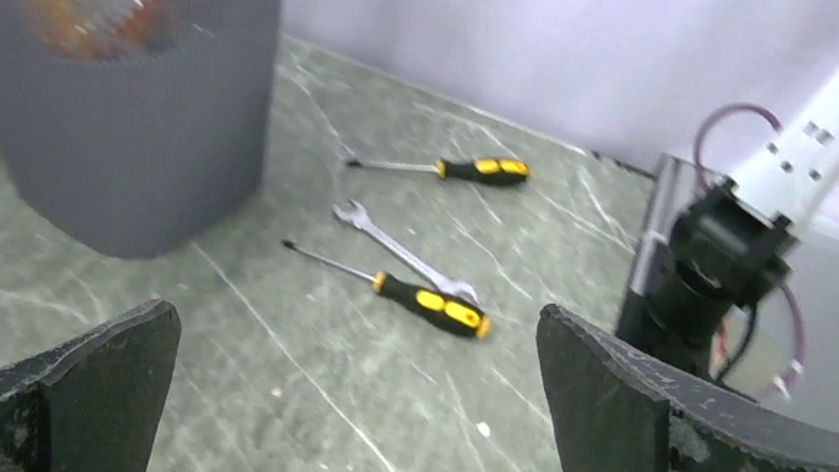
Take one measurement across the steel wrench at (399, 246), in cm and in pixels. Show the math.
True span ≈ 16.6 cm
Edges: (342, 207), (478, 301)
Span in the image = √((478 - 342)² + (301 - 207)²) = 165 px
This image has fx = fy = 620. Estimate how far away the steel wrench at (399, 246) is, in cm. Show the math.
Depth = focal length · true span / span in the image = 620 · 16.6 / 165 = 62.4 cm
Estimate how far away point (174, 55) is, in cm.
42.6
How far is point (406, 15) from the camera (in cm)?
83.4
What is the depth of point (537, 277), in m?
0.601
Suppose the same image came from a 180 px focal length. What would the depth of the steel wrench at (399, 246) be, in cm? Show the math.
Depth = focal length · true span / span in the image = 180 · 16.6 / 165 = 18.1 cm
